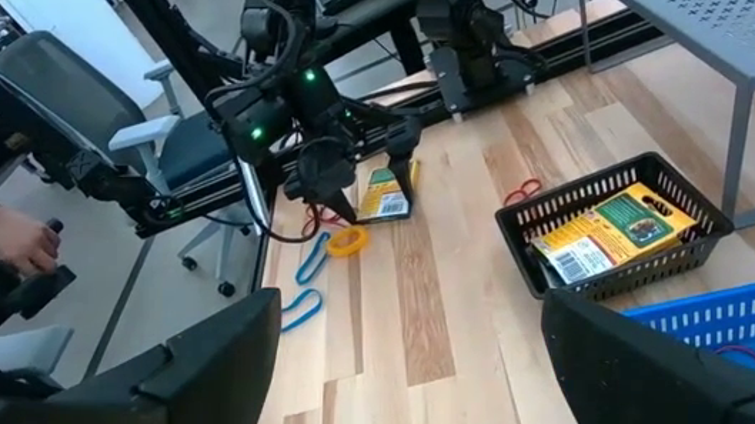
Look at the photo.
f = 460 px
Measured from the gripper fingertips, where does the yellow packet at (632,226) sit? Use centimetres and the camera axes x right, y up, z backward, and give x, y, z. (22.0, 1.9, -29.2)
